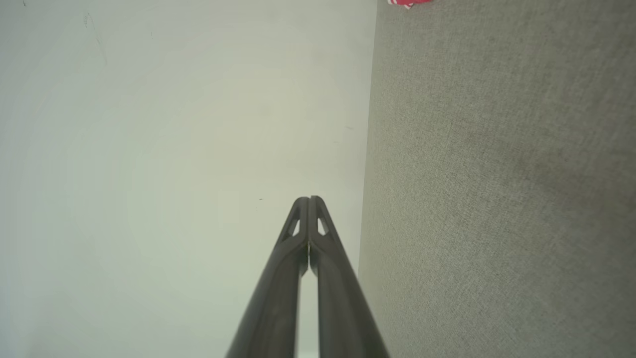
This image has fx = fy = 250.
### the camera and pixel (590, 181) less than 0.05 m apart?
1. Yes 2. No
2

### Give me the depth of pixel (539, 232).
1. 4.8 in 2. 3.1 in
1

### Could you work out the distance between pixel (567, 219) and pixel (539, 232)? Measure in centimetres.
1.6 cm

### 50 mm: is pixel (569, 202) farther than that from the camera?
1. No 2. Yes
2

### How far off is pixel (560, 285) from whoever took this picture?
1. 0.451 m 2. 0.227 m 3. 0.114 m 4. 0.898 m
3

